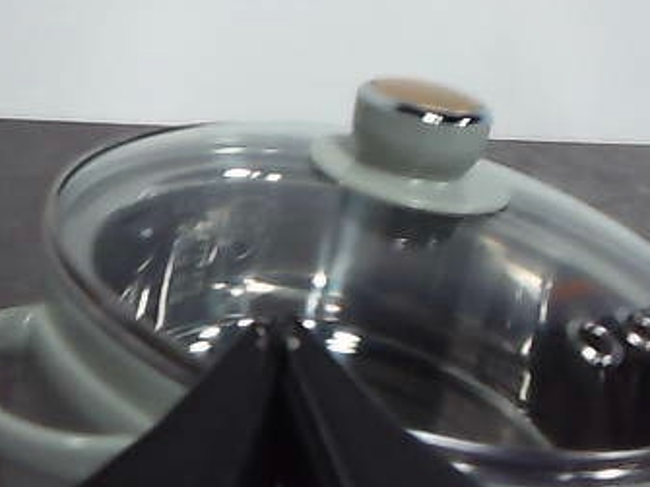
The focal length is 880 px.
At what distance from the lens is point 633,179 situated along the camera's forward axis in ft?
3.26

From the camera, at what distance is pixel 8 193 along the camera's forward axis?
2.052ft

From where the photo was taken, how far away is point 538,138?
1056mm

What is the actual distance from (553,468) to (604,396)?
109 mm

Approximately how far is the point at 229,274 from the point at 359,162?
9.4 cm

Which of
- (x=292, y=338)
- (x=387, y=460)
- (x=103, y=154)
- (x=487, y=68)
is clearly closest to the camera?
(x=387, y=460)

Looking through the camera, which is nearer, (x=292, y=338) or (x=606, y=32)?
(x=292, y=338)

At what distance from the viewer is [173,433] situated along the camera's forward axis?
9.5 cm

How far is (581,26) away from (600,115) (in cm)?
12.5

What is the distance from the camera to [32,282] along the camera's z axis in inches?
20.42

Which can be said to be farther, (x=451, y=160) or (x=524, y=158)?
(x=524, y=158)

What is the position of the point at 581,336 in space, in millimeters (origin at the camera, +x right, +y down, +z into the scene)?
(95, 34, 340)

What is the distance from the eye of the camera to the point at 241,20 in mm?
830

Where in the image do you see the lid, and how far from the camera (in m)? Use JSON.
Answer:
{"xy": [224, 253], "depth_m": 0.373}

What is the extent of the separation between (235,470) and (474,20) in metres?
0.91

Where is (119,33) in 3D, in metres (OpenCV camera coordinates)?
(-0.187, -0.191, 0.782)

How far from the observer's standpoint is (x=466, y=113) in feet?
0.97

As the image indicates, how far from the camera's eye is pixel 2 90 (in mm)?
756
